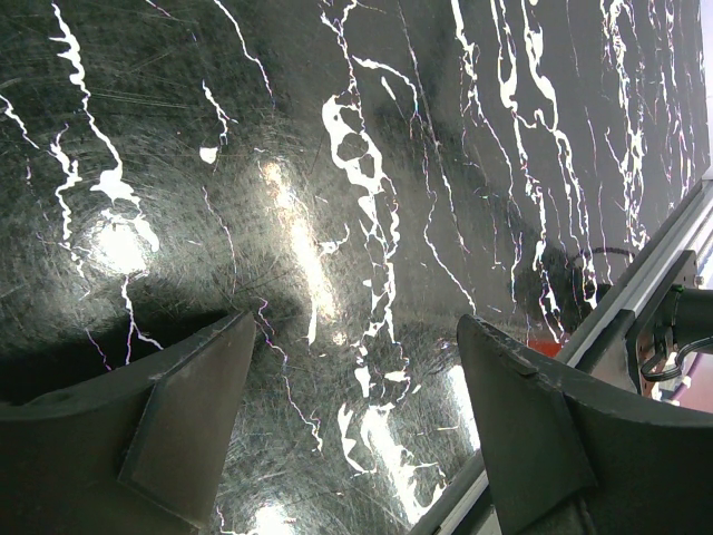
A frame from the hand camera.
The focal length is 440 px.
Question: How far back from the spot at (587, 503) is the spot at (481, 441) along the optical axis, in cm? Round it.
Answer: 6

Question: Need depth of the spot at (445, 394) from the camera. Measure in cm. Round it.
Answer: 23

Question: Tell me how far it is between the spot at (421, 350) and the spot at (323, 341). Measure in cm. Round it.
Answer: 6

Question: What's the camera depth reading for the spot at (421, 350), in cm? Round it.
Answer: 21

Question: How far apart are the spot at (445, 394) and the spot at (129, 282) in real space, point to point, in cm? Round it.
Answer: 16

Question: Using depth, how far is the spot at (578, 358) from the spot at (481, 441), in cm? Round it.
Answer: 26

